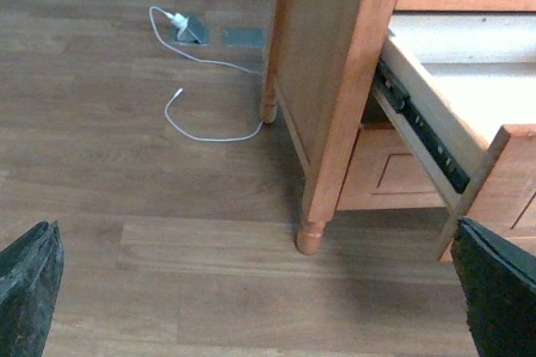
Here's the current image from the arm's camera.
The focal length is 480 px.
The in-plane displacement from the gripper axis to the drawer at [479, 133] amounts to 0.206m to the right and 0.105m down.
